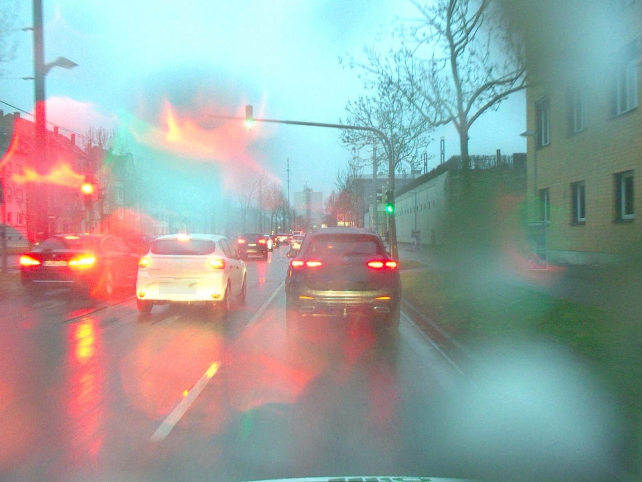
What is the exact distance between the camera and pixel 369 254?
9590 mm

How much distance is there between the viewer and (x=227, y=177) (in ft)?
194

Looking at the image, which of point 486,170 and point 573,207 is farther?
point 486,170

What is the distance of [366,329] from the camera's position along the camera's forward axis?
953 cm

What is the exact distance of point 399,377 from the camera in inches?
368

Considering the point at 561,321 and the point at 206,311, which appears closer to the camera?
the point at 561,321

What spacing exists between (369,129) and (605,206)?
8.93 m

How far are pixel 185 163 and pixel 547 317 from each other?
1750 inches

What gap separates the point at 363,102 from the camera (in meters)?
27.7

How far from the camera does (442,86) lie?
16795 millimetres

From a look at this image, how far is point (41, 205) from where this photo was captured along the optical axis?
48.9 meters

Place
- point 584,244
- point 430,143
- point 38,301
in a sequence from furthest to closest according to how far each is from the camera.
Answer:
point 430,143
point 584,244
point 38,301

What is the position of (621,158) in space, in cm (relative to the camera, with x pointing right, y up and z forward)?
(974, 255, 2062)

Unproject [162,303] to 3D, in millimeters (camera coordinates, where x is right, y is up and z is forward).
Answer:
(-2827, -1060, 11718)

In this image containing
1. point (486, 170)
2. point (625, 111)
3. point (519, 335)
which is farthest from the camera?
point (486, 170)

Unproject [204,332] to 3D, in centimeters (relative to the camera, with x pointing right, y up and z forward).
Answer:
(-210, -156, 1176)

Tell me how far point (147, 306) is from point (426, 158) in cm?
1775

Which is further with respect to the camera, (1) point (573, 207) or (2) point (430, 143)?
(2) point (430, 143)

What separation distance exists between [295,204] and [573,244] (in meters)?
18.3

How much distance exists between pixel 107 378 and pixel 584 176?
18699mm

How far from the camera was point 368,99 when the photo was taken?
27.7 meters

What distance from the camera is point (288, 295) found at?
31.2 ft

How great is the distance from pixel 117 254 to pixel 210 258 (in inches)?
63.3
